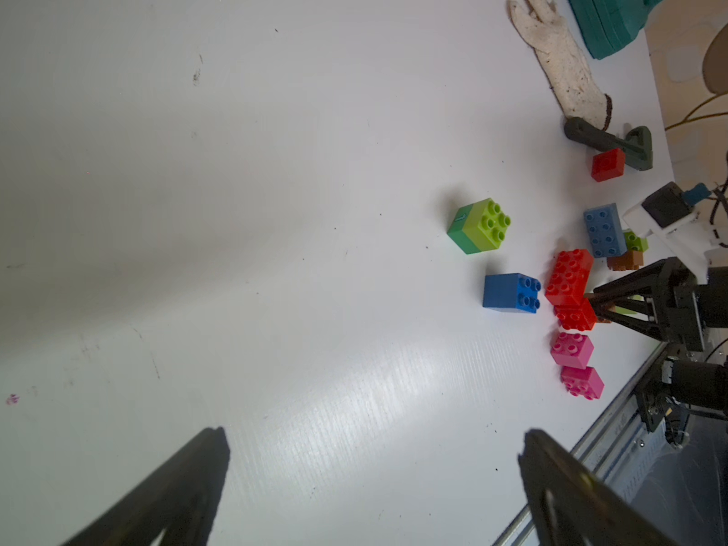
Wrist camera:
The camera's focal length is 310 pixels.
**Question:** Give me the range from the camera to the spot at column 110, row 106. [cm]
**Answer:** Approximately 18.0 centimeters.

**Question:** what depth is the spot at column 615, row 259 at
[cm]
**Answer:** Depth: 42.3 centimeters.

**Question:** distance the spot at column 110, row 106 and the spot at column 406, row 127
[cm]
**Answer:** Close to 21.3 centimeters.

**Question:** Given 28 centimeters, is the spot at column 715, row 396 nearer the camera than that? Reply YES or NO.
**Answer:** NO

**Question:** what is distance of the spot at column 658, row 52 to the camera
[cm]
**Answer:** Looks like 58.7 centimeters.

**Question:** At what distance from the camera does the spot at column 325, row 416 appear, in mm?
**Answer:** The depth is 226 millimeters.

